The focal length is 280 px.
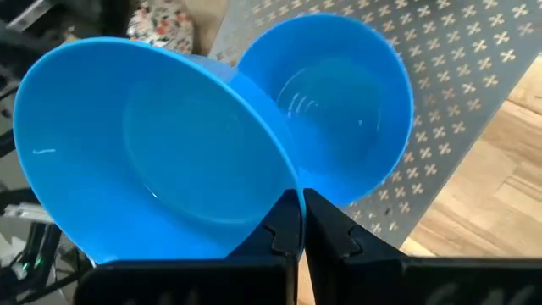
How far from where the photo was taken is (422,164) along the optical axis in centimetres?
18.9

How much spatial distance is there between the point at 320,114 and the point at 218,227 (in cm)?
10.5

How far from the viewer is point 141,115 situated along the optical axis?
0.14 metres

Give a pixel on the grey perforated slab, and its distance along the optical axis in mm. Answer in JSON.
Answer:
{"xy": [458, 93], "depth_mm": 176}

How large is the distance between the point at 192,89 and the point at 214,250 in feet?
0.27

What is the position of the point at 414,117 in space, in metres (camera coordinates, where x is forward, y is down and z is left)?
(0.188, -0.025, -0.096)

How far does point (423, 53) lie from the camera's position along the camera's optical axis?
0.18 m

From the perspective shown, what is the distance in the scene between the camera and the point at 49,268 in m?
0.64

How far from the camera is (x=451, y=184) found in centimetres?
29.9

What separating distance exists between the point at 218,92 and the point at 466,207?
304mm

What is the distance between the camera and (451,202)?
0.986ft

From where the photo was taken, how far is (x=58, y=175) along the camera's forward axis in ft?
0.41

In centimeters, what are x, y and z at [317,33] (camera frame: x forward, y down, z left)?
(16.8, -7.4, -2.6)

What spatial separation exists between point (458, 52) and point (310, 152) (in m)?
0.12

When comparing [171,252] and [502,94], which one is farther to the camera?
[502,94]

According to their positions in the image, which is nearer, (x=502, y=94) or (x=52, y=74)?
(x=52, y=74)

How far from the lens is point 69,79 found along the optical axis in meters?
0.10

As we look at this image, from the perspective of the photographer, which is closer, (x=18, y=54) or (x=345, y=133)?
(x=345, y=133)

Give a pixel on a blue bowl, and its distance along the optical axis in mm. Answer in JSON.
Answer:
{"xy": [145, 152], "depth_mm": 146}
